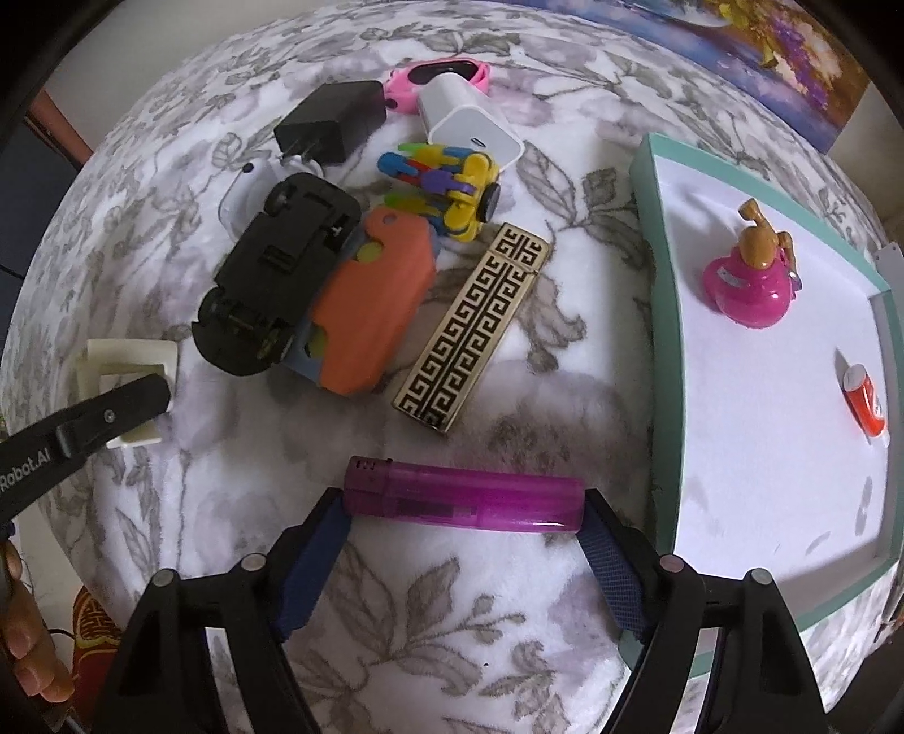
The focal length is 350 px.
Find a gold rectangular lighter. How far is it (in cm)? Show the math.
Pixel: (472, 328)
Opposite edges: (447, 311), (500, 342)
Apparent size = √((500 - 447)² + (342 - 311)²) = 61 px
Real size ≈ 2.0 cm
Depth = focal length · real size / apparent size = 350 · 2.0 / 61 = 11.5 cm
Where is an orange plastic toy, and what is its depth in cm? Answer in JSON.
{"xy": [370, 308], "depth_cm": 10.7}
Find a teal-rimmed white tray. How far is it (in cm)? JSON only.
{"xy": [667, 317], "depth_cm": 10.4}
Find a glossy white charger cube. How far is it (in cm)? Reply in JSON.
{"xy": [472, 122], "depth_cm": 10.5}
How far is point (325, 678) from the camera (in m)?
0.104
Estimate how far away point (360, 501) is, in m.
0.104
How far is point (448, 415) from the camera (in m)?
0.107
